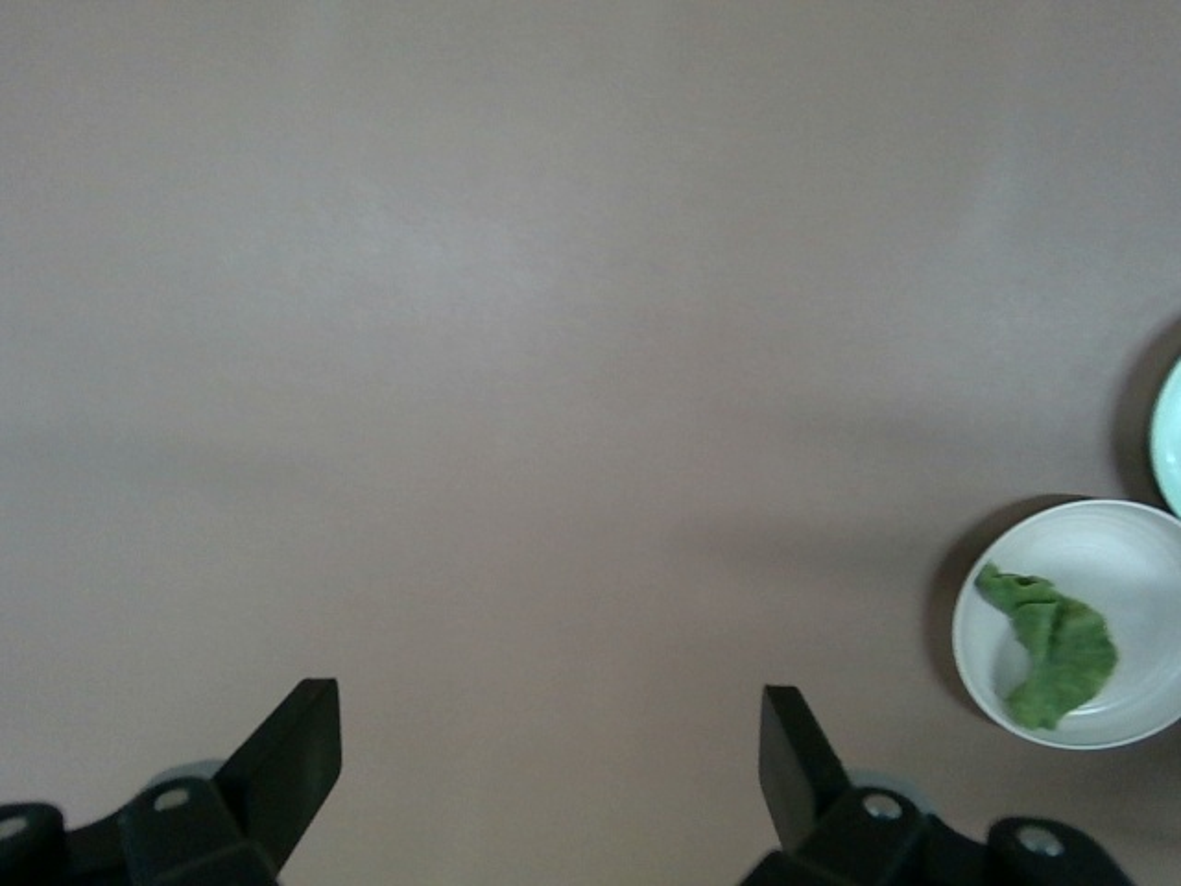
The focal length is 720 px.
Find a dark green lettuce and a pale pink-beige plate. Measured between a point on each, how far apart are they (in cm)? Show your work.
Dark green lettuce: at (1056, 646), depth ~ 53.2 cm
Pale pink-beige plate: at (1108, 526), depth ~ 53.0 cm
Gap in the image plane ~ 9.8 cm
Depth gap = 53.2 - 53.0 = 0.2 cm
Straight-line distance = sqrt(gap in the image plane**2 + depth gap**2) = sqrt(9.8**2 + 0.2**2) = 9.8 cm
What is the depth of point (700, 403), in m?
0.555
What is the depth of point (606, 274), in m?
0.545
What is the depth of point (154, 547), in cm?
61.1
